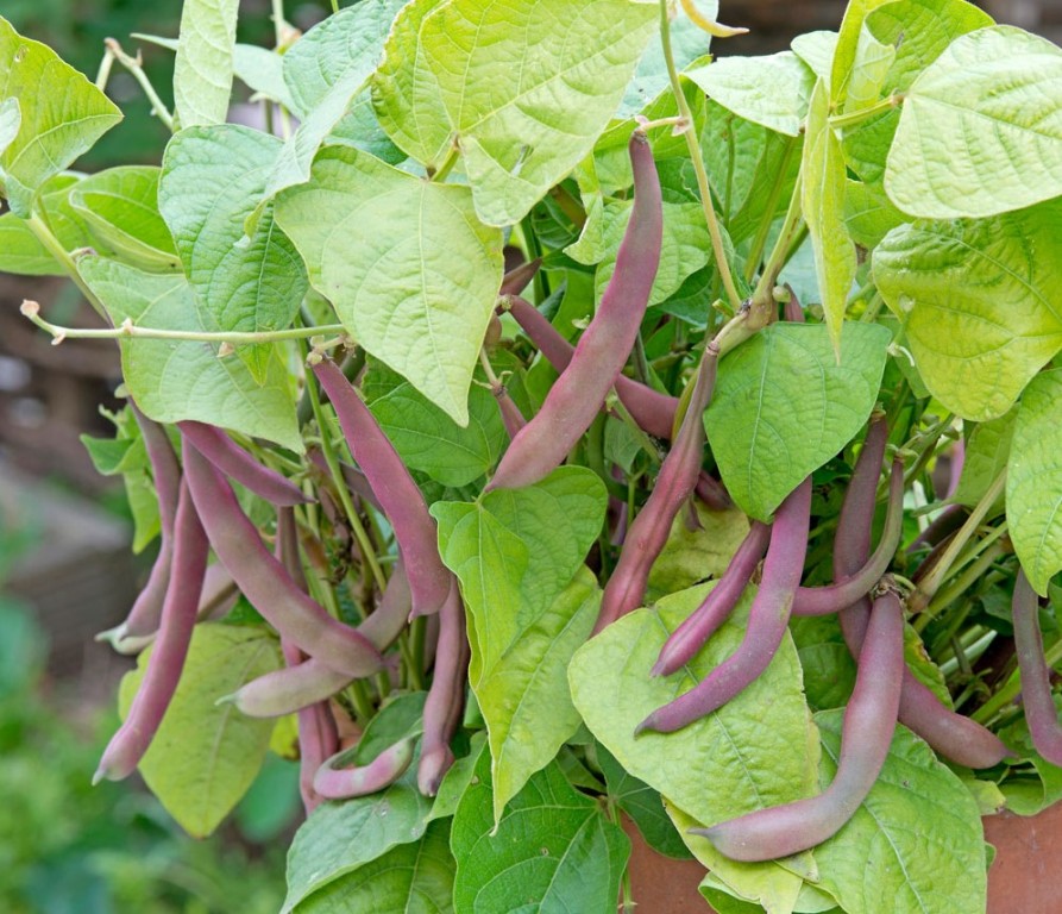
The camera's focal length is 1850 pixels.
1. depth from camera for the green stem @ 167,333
Approximately 53.3cm.
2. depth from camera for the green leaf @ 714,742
Approximately 53.4cm.
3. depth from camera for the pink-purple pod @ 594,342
Approximately 52.9cm.
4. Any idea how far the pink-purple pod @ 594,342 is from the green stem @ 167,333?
approx 12.3cm
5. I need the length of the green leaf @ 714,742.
9.1cm.
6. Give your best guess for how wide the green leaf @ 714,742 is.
Just about 5.8cm.
